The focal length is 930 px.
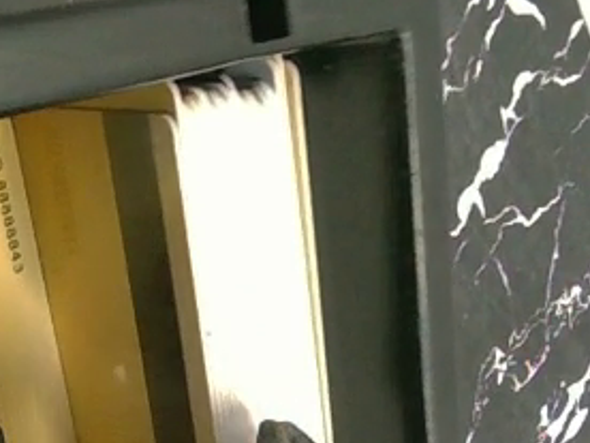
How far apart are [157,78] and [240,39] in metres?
0.01

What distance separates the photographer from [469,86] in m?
0.28

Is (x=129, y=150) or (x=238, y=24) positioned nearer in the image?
(x=238, y=24)

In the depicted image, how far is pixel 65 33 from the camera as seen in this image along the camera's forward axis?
10.0 cm

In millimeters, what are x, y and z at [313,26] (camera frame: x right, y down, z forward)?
(2, -25, 123)

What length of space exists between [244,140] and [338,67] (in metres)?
0.02

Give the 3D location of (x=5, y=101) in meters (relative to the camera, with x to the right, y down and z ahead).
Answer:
(-0.030, -0.012, 0.095)

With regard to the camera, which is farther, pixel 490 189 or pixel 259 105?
pixel 490 189

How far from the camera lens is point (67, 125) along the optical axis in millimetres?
151

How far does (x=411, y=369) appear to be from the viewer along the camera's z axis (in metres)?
0.16

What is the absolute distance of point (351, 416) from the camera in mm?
168

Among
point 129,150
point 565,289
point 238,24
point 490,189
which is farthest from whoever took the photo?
point 565,289

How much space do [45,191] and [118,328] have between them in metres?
0.03

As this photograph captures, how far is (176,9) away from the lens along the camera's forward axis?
0.11 meters

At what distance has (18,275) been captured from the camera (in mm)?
163

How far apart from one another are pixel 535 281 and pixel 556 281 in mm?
12

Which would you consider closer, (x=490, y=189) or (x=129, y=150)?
(x=129, y=150)

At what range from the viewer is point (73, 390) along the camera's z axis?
0.572 ft

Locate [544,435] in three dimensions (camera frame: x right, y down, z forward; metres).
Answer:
(0.086, 0.076, 0.333)

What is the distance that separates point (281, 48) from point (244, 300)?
0.147 feet

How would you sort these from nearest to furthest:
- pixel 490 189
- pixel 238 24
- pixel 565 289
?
pixel 238 24, pixel 490 189, pixel 565 289

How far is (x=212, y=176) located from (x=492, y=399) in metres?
0.19

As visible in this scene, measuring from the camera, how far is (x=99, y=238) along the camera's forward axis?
15.4 cm
